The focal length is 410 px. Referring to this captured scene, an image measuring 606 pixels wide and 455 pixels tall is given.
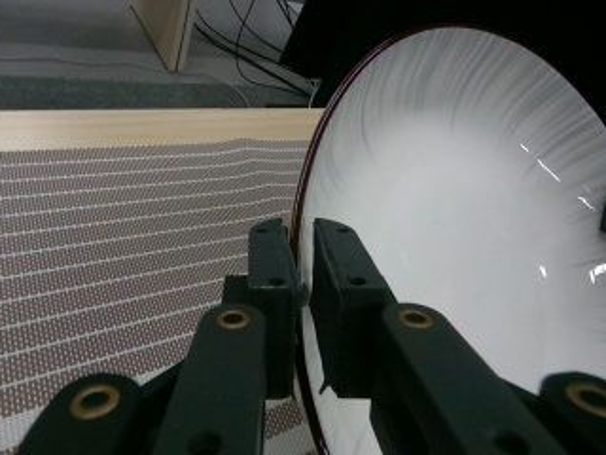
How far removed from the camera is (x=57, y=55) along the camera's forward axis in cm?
137.2

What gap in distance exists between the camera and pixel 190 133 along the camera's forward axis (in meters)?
0.30

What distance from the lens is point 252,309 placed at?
0.07m

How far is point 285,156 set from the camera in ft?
1.08

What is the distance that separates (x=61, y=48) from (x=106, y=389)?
1.73m

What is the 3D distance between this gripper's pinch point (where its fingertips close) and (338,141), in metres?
0.05

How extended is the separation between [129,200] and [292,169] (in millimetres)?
130

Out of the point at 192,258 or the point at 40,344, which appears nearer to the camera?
the point at 40,344

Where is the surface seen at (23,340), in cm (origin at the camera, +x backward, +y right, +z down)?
(-16.6, -12.0, 4.9)

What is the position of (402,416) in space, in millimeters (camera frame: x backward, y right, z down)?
(-67, 16, 30)

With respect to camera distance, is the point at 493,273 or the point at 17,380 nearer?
the point at 17,380

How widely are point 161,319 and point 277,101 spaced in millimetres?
1614

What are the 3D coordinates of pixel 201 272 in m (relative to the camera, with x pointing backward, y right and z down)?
(-0.226, -0.057, 0.025)

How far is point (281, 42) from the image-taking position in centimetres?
194.8

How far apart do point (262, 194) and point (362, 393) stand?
8.64 inches

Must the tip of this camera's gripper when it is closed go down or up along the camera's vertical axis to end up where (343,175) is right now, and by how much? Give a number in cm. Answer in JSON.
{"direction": "up", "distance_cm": 2.6}

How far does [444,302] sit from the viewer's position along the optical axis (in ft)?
0.60

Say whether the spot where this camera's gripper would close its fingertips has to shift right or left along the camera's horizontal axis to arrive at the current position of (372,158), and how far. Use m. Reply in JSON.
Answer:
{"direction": "right", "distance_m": 0.027}

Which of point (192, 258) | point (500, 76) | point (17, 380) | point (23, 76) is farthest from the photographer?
point (23, 76)

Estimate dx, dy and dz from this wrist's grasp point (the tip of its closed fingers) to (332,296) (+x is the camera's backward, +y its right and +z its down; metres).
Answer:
(0.034, 0.006, 0.006)

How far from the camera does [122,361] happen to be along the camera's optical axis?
177 millimetres

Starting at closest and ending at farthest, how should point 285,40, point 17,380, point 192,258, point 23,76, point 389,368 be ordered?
point 389,368 → point 17,380 → point 192,258 → point 23,76 → point 285,40

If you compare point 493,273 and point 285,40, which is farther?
point 285,40

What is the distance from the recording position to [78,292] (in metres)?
0.19

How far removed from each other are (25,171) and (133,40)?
1.67 metres

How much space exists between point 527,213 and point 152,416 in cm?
19.0

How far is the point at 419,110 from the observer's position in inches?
6.72
